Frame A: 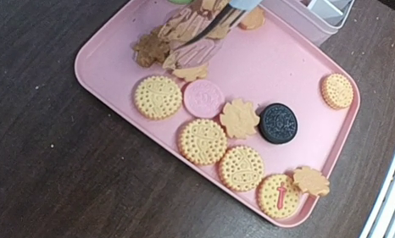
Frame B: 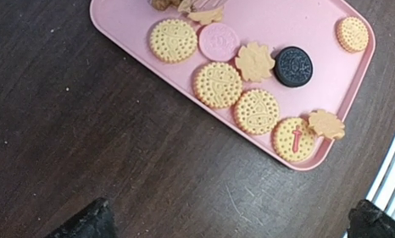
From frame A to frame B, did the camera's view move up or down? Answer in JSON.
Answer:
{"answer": "down"}
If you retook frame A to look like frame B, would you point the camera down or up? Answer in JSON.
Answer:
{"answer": "down"}
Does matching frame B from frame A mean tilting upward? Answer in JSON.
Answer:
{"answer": "no"}
